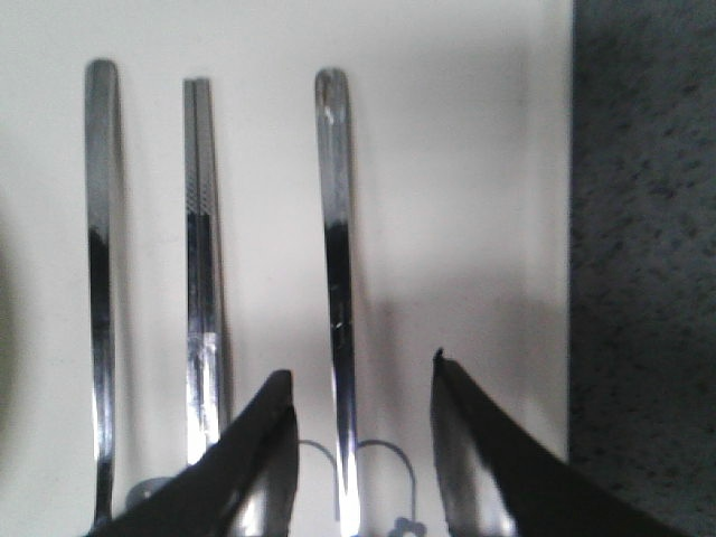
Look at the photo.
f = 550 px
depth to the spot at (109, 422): 17.2 cm.
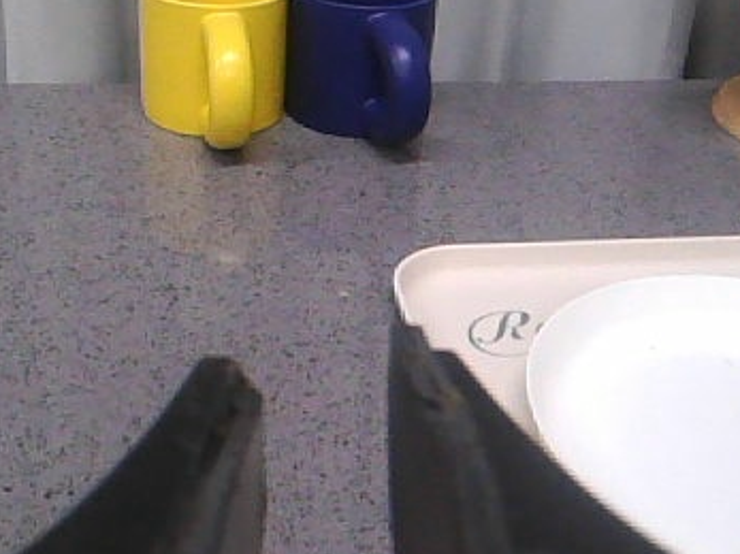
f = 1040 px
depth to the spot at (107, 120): 62.1 cm.
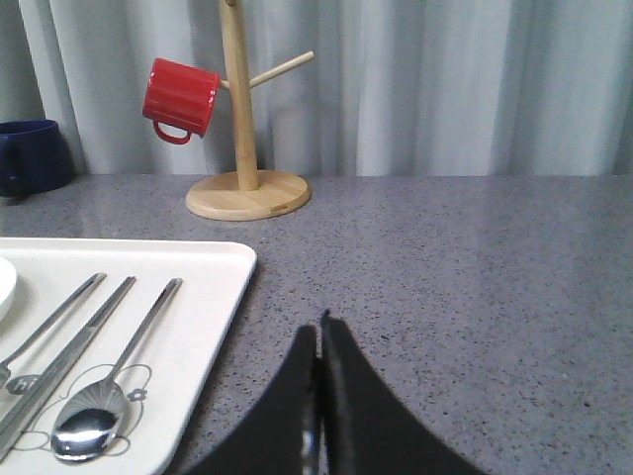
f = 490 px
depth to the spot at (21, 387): 31.0 cm.
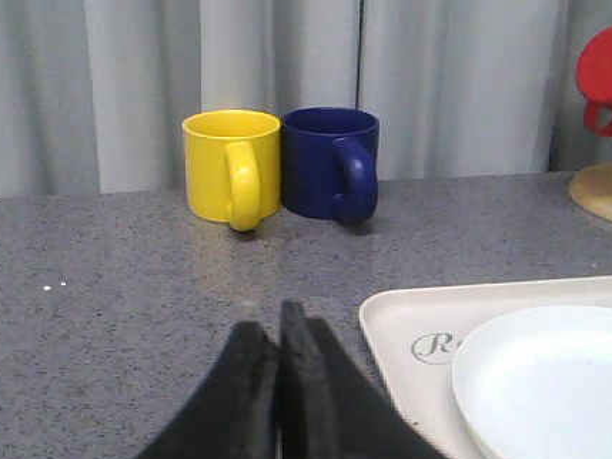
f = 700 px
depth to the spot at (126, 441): 37.3 cm.
